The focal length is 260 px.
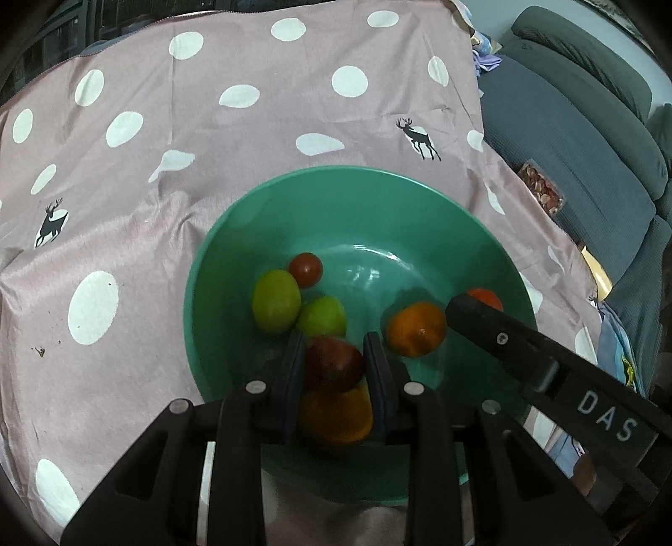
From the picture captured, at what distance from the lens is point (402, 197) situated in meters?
0.190

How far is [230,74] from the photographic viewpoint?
31.6cm

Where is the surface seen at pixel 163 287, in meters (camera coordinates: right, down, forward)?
(-0.138, 0.011, 0.172)

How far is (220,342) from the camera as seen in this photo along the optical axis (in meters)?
0.118

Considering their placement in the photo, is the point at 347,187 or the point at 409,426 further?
the point at 347,187

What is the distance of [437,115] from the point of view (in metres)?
0.406

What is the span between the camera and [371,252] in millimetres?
219

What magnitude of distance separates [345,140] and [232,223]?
273 mm

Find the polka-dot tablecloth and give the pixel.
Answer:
(126, 202)

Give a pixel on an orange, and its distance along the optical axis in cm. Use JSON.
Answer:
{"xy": [336, 416], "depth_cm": 11.2}

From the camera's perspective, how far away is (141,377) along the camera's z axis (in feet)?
0.433

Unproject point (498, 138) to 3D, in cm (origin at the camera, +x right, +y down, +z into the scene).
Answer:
(37.1, -31.0, 44.3)

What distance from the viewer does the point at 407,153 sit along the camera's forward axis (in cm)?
37.3

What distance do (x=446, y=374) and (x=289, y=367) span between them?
138 millimetres

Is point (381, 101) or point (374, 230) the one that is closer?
point (374, 230)

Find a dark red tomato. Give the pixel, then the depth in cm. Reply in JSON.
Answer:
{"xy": [334, 364], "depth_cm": 10.2}

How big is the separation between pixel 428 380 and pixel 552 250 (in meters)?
0.428

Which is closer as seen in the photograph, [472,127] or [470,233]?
[470,233]

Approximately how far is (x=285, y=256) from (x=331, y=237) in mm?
41

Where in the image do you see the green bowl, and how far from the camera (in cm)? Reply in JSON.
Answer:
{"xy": [219, 269], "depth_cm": 12.9}

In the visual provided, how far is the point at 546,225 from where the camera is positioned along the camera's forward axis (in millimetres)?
397
